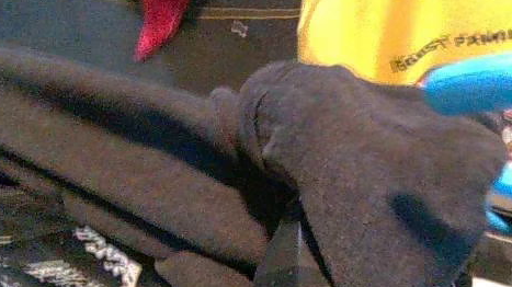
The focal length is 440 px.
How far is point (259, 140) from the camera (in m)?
0.102
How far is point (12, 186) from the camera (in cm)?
15.2
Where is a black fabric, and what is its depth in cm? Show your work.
Position in the image: (393, 178)
Opposite edges: (308, 221), (493, 134)
Size in pixels = sqrt((493 - 308)^2 + (221 - 134)^2) = 204 px
Physical size: about 3.5 cm
Depth = focal length * physical size / size in pixels = 440 * 3.5 / 204 = 7.5 cm
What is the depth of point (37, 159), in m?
0.138
